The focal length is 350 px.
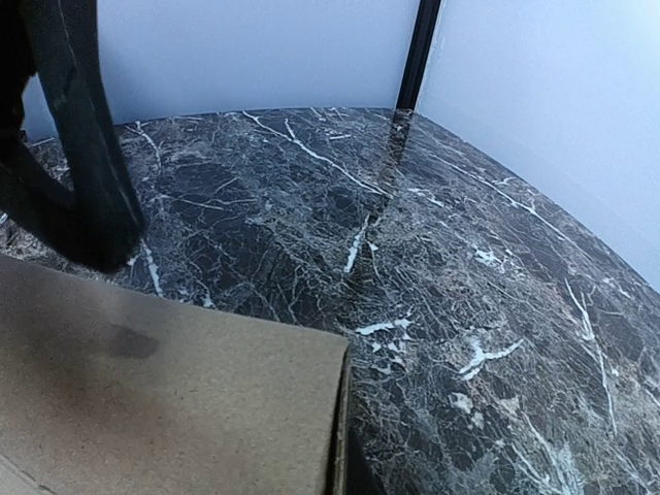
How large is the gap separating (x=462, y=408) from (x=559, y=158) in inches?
17.74

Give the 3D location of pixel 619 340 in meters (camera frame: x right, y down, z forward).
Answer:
(0.275, 0.085, 0.237)

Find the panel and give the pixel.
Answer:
[175,402]

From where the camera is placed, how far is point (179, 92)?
477 mm

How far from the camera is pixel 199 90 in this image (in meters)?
0.494

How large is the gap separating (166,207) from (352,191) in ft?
0.595

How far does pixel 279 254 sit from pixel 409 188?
19.0cm

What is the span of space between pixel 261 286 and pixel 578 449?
241mm

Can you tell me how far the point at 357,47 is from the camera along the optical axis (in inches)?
23.00

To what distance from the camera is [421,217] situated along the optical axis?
33.8 centimetres

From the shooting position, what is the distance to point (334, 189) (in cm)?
35.3

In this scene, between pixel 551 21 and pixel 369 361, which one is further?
pixel 551 21

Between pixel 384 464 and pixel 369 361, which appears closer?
pixel 384 464

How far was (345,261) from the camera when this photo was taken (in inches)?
10.60

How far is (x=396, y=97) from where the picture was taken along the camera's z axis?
0.702m

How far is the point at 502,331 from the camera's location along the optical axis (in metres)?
0.233

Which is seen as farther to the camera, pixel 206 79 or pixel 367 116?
pixel 367 116

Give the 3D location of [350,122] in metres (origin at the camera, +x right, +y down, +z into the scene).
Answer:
(0.047, -0.198, 0.530)
